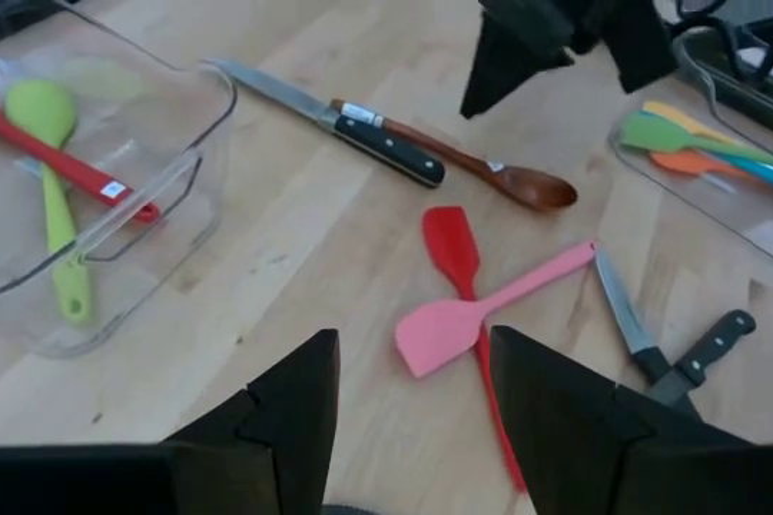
The displacement from the fingertips to the green spoon at column 40, row 112 in the end-effector frame is 24 cm to the left, 4 cm up and 24 cm forward.
With respect to the fingers, the black-handled serrated knife at column 368, row 138 is located on the left.
The straight-line distance between the gripper tips and the brown spoon at column 540, row 190 is 32 cm.
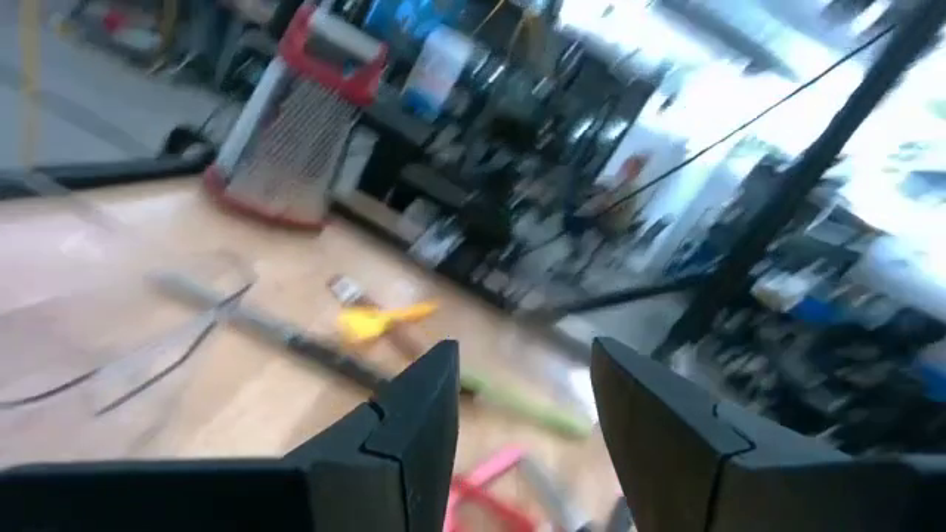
With respect to the fingers, the yellow plastic spatula at column 365, row 322 is located on the left.
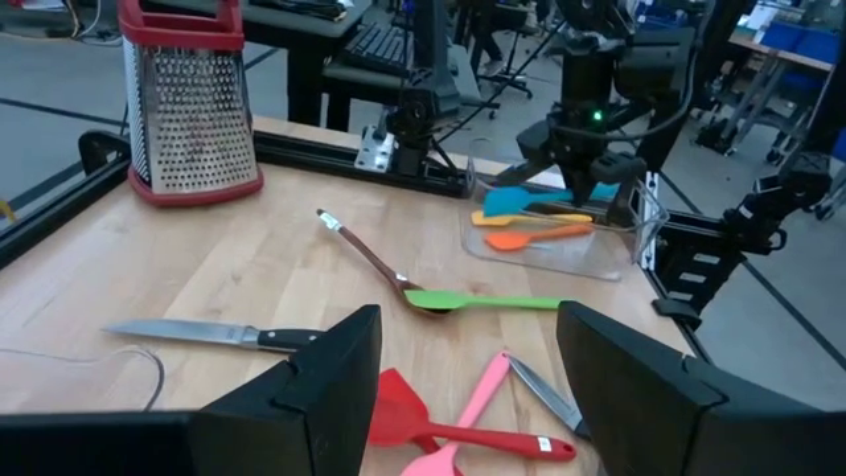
With respect to the fingers, the handle at column 536, row 447 is located on the right.
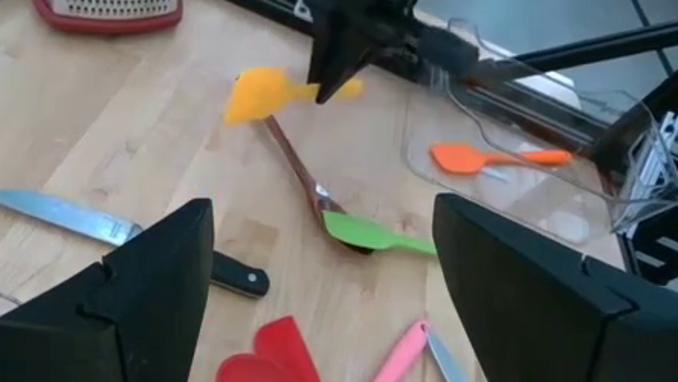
With respect to the fingers, the yellow plastic spatula at column 264, row 90 is located on the left.
